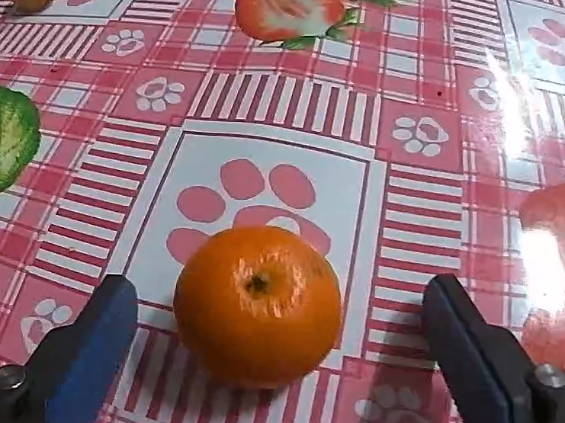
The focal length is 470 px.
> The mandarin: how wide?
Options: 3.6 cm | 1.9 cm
3.6 cm
